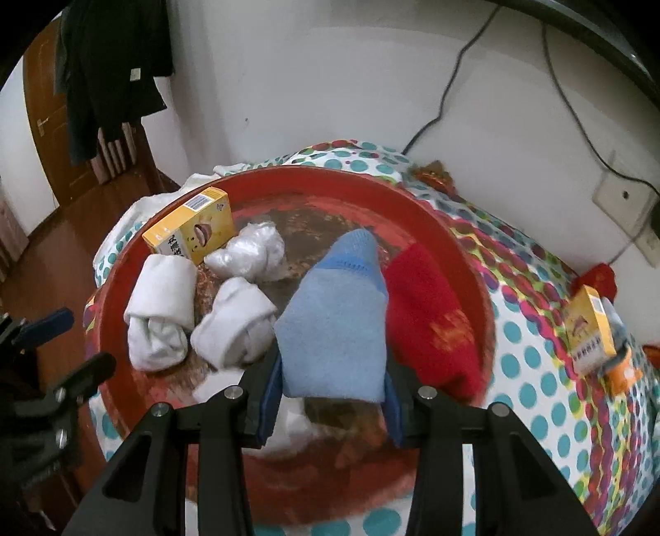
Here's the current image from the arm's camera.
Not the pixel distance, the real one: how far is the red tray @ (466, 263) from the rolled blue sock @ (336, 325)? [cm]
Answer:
16.0 cm
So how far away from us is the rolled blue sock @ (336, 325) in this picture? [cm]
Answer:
9.2 cm
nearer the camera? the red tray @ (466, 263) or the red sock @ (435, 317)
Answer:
the red sock
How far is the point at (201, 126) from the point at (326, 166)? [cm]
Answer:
73.7 cm
